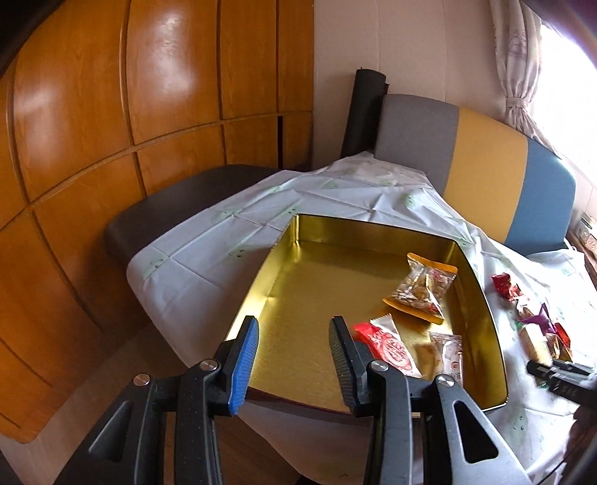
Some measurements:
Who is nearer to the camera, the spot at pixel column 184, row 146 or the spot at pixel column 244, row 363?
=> The spot at pixel column 244, row 363.
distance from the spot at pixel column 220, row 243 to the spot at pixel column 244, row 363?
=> 33.2 centimeters.
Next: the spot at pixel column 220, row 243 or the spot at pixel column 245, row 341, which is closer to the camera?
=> The spot at pixel column 245, row 341.
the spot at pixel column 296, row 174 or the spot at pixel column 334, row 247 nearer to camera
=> The spot at pixel column 334, row 247.
